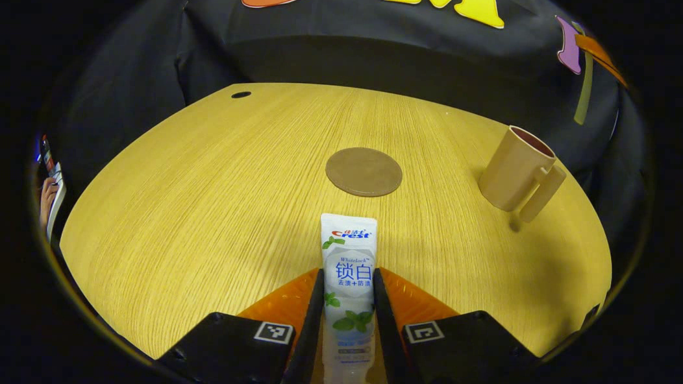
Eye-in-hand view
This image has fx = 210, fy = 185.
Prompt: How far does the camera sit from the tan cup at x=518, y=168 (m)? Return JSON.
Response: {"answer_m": 0.204}

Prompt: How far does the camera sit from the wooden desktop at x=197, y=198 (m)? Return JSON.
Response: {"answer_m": 0.218}

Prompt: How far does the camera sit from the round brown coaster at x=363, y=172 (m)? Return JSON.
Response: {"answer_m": 0.275}

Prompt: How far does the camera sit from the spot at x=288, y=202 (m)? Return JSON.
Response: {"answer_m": 0.227}

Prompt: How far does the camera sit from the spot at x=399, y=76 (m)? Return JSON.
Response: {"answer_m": 0.510}

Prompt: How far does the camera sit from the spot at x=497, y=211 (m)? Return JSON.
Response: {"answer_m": 0.246}

